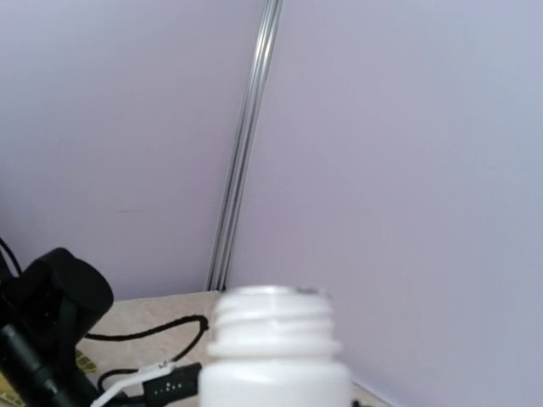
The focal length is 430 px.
the surface at (90,181) vs the surface at (259,188) nearer: the surface at (90,181)
camera-to-surface at (325,13) distance: 85 centimetres
Euclidean distance the surface at (90,181) to the surface at (186,147): 22 centimetres
the surface at (435,164) observed depth: 67 centimetres
the surface at (199,58) distance from lens: 88 centimetres
